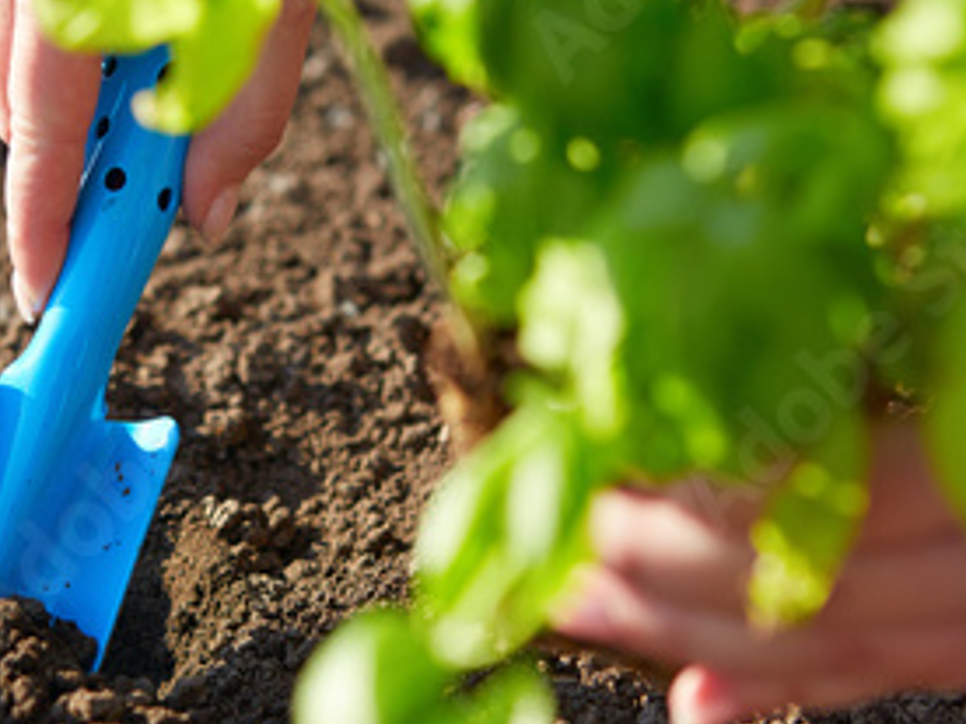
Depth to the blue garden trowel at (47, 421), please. 71.0 centimeters or so.
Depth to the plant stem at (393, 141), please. 57.1 centimeters or so.
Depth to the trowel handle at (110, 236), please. 70.6 centimeters or so.
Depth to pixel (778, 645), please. 54.9 centimeters or so.
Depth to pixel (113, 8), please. 50.9 centimeters or so.
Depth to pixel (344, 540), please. 73.4 centimeters or so.
